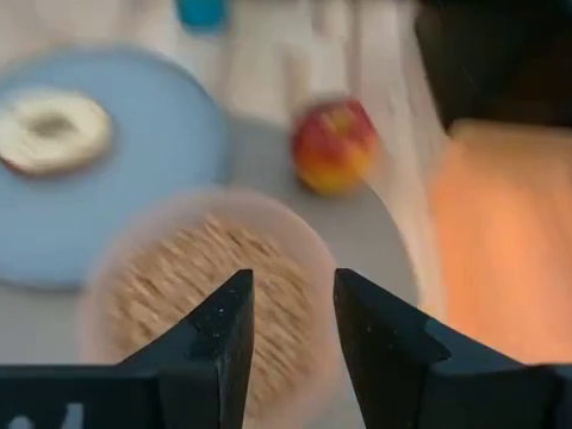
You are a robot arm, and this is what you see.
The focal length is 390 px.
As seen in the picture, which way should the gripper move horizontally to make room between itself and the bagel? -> right
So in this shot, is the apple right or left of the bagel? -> right
